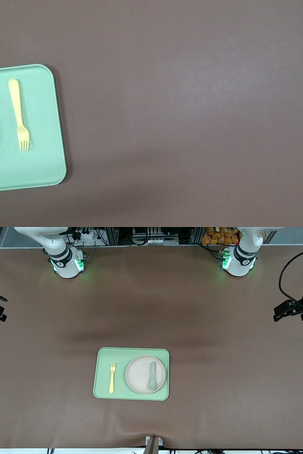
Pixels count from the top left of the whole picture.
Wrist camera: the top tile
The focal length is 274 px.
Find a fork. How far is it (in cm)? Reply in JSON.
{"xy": [18, 114], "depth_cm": 59.4}
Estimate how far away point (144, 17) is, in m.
0.575
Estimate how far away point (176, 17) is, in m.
0.574
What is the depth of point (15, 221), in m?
0.617
